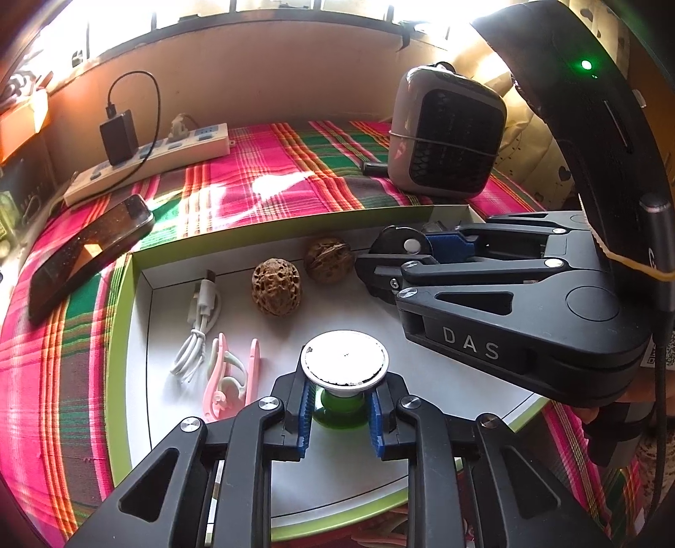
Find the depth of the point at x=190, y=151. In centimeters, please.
24.3 cm
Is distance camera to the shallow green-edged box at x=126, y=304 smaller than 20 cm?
yes
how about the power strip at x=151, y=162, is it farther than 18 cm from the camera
yes
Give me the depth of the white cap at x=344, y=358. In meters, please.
0.097 m
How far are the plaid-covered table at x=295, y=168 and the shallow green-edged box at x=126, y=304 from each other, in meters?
0.215 m
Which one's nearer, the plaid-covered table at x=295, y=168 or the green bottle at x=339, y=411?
the green bottle
